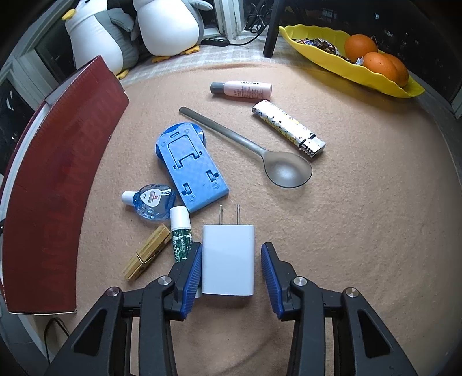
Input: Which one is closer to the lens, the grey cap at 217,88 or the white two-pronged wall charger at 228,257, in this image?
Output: white two-pronged wall charger
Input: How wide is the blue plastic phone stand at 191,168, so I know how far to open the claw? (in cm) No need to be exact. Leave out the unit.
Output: 4
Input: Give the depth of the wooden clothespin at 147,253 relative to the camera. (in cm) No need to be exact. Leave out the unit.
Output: 13
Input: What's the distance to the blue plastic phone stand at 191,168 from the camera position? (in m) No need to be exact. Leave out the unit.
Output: 0.14
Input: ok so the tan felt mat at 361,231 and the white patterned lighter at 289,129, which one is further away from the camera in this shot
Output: white patterned lighter
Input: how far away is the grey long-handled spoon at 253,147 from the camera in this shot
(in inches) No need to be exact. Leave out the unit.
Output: 6
